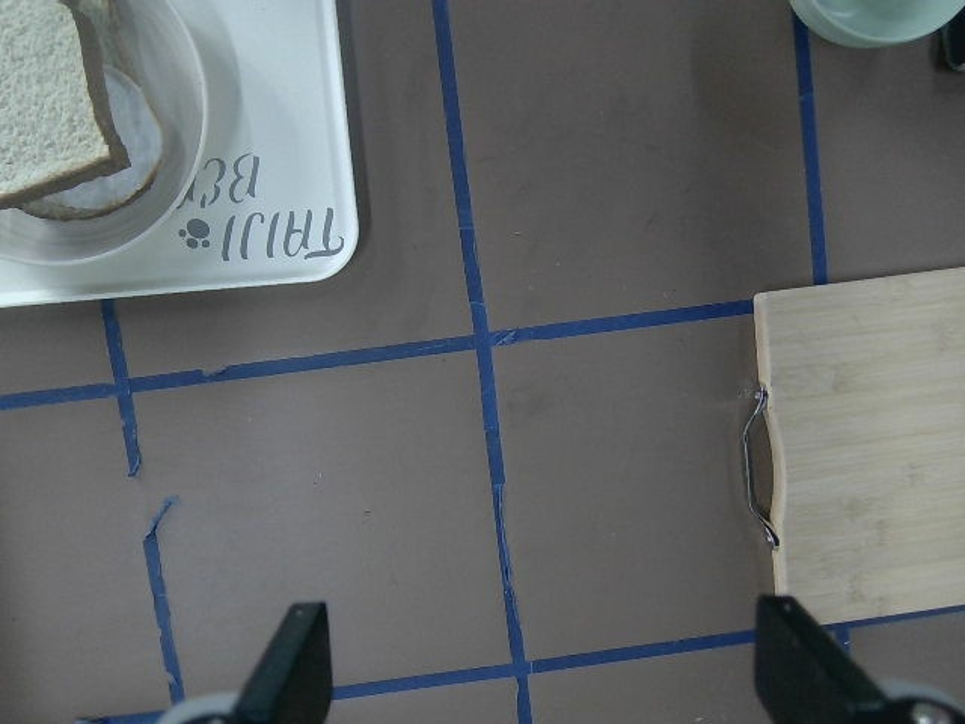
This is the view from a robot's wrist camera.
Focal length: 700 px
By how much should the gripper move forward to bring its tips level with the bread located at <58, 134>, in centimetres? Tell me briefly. About 25.8 cm, forward only.
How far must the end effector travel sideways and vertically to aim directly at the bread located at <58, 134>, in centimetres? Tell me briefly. Approximately 25.8 cm to the left and 16.0 cm up.
